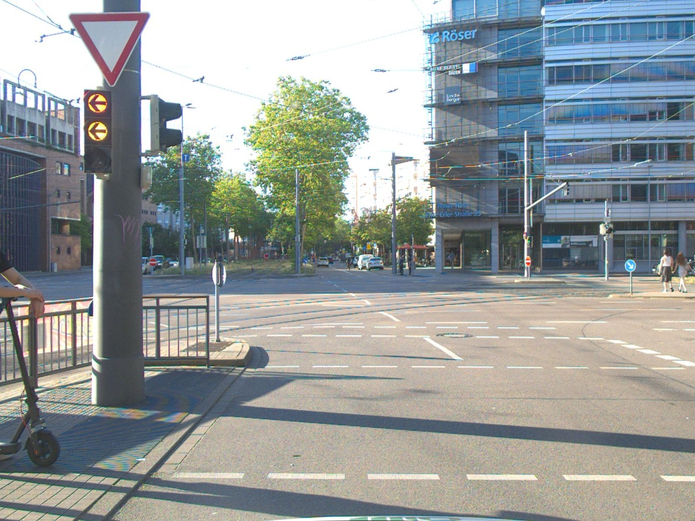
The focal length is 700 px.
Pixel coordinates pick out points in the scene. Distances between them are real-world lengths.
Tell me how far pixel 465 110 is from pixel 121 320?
2330 inches

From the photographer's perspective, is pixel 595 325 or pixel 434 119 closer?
pixel 595 325

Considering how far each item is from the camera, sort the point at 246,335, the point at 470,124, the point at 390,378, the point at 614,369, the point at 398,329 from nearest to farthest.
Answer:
the point at 390,378, the point at 614,369, the point at 246,335, the point at 398,329, the point at 470,124

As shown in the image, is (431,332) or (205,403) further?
(431,332)

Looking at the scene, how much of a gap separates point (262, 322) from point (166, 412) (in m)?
10.5

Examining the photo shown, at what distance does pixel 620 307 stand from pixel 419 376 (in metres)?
13.8

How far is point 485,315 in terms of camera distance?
1843cm

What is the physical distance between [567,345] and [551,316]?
5.70 m

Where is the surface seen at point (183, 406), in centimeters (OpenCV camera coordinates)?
(-173, 146, 743)

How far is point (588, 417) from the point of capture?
680 centimetres

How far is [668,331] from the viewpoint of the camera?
1494 centimetres

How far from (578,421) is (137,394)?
14.7 ft

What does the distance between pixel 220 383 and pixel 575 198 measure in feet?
183

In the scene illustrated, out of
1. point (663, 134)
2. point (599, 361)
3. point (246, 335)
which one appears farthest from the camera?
point (663, 134)

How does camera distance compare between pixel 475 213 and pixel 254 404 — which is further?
pixel 475 213

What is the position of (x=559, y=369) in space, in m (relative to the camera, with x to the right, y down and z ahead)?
(2.99, 1.47, 9.80)

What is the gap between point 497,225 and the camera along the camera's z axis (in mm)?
62491

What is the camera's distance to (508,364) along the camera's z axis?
1022cm

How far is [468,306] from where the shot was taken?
2161cm

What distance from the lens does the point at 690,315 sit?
18362 mm

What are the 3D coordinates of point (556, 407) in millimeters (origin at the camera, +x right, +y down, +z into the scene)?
(2191, 1471, 7315)

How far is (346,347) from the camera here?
12.3 m

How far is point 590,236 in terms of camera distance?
61295mm
